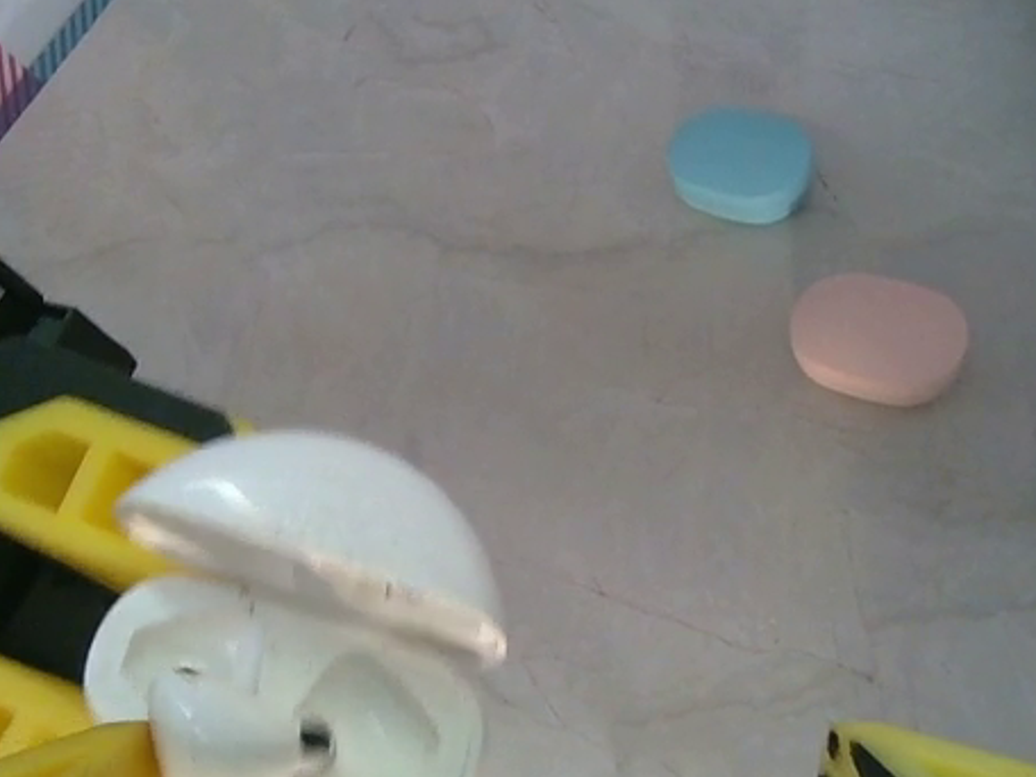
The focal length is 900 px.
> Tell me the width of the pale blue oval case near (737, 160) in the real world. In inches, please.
2.3
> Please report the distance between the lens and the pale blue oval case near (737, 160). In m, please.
0.359
